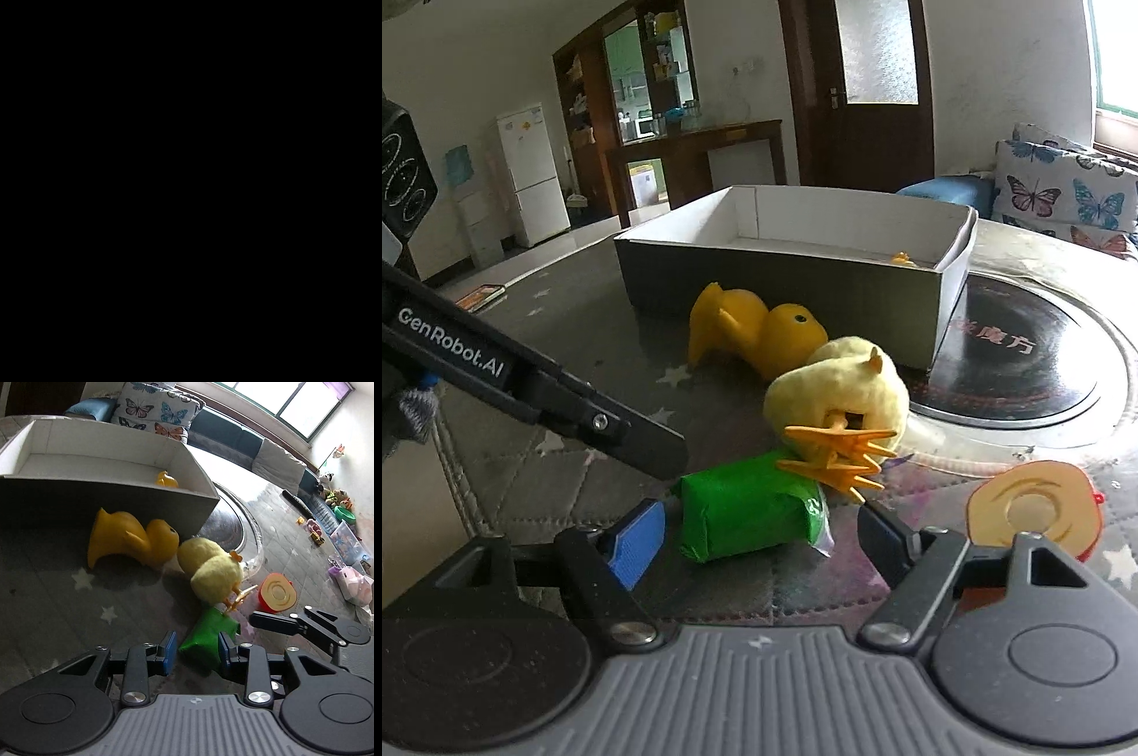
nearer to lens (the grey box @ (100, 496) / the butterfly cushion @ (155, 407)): The grey box
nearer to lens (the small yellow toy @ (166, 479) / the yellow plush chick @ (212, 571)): The yellow plush chick
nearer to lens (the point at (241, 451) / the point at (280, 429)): The point at (241, 451)
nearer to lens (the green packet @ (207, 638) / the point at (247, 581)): The green packet @ (207, 638)
